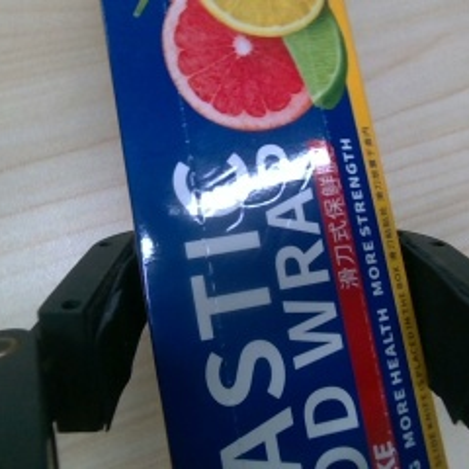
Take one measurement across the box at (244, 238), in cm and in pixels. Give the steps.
True size ≈ 4.3 cm
Edges: (139, 256), (391, 214)
Size in the image = √((391 - 139)² + (256 - 214)²) = 255 px
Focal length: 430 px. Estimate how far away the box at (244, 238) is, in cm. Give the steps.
Distance = focal length · true size / size in the image = 430 · 4.3 / 255 = 7.3 cm
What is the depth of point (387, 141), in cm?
14.5
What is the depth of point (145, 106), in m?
0.070
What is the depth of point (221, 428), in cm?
6.3
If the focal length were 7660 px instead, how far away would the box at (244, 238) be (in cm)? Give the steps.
Distance = focal length · true size / size in the image = 7660 · 4.3 / 255 = 129.2 cm
